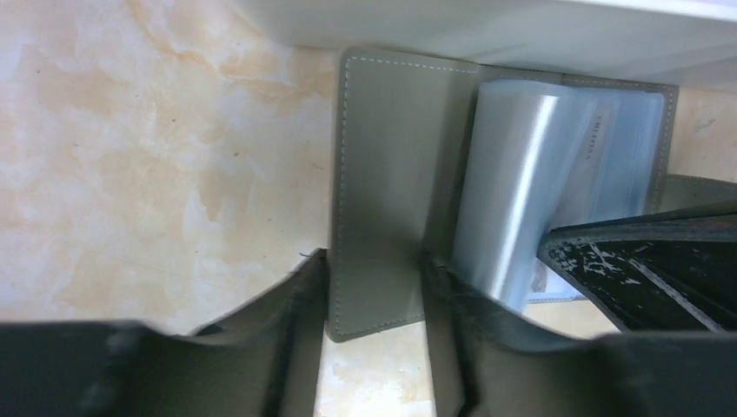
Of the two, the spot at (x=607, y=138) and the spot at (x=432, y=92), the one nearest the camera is the spot at (x=432, y=92).
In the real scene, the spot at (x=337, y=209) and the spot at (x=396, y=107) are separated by 0.04 meters, point to point.
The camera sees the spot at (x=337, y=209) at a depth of 0.13 meters.
